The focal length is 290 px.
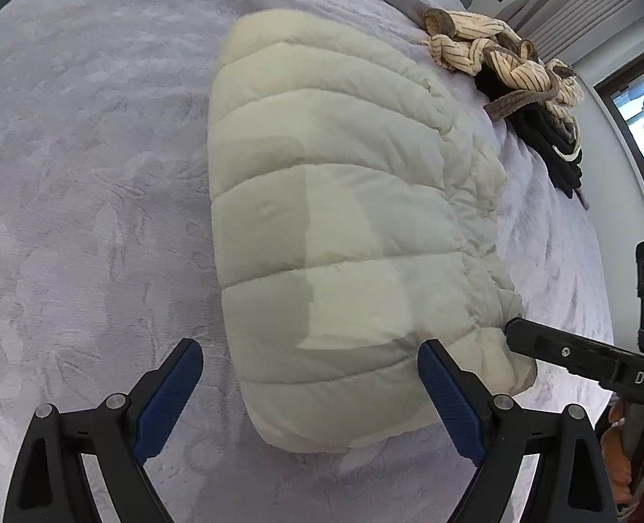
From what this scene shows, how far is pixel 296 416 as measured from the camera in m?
0.109

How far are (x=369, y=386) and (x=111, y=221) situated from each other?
19.0cm

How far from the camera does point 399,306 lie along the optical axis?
0.391 ft

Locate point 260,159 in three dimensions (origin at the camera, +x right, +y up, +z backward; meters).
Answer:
(-0.028, 0.047, -0.125)

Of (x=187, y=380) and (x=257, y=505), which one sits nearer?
(x=187, y=380)

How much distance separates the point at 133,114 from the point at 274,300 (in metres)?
0.209

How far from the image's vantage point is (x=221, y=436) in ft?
0.460

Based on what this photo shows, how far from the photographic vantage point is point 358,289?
4.58 inches

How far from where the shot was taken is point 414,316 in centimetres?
12.0

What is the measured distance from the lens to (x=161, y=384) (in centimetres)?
7.5

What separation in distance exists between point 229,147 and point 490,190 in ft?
0.643

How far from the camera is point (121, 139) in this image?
0.174 meters

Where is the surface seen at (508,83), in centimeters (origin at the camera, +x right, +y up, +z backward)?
(39.4, 36.7, -41.8)

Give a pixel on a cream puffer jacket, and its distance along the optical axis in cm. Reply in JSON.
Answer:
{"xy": [344, 223], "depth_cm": 12.1}

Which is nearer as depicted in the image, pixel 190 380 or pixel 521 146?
pixel 190 380

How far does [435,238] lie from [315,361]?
0.086 m

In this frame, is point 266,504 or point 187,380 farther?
point 266,504

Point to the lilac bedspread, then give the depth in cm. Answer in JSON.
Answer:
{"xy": [74, 177], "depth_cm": 15.0}

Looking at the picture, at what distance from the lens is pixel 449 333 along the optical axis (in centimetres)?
12.6
